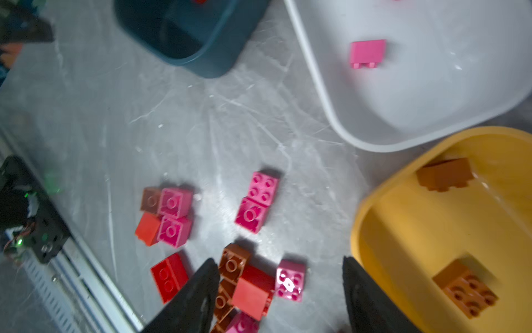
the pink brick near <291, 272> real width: 3 cm
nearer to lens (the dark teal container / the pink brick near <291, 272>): the pink brick
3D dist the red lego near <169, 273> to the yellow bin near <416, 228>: 31 cm
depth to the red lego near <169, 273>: 25 cm
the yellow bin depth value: 20 cm
